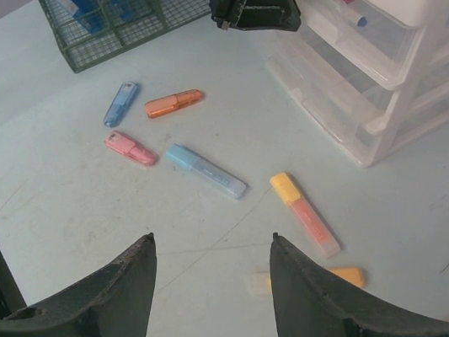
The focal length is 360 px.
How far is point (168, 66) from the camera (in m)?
0.584
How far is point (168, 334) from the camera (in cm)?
38.7
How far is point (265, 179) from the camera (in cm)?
45.9
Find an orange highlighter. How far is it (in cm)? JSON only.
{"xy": [280, 181], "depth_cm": 43.6}
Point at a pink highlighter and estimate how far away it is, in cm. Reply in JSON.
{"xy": [117, 141], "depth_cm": 50.8}
